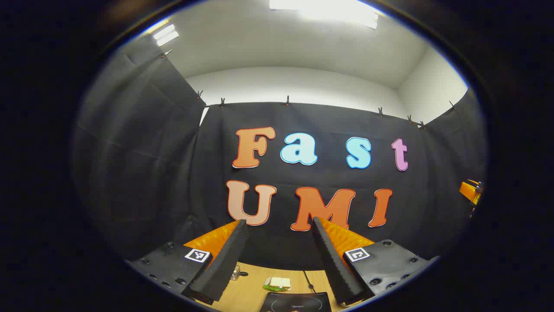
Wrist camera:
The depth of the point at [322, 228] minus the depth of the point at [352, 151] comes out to -622 millimeters.
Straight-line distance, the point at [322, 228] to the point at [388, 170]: 841 millimeters.
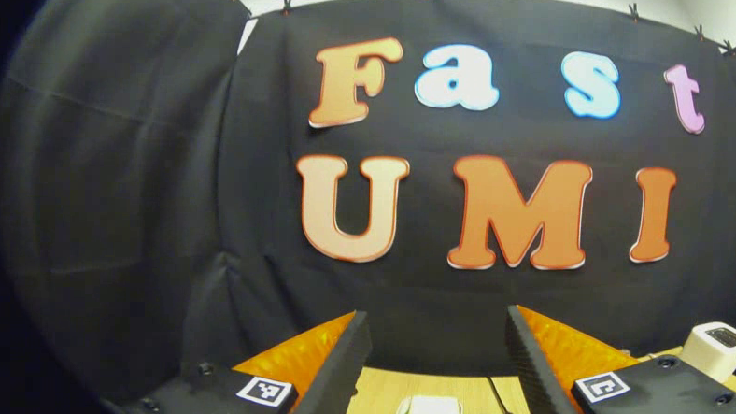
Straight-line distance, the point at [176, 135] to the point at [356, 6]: 710 millimeters.
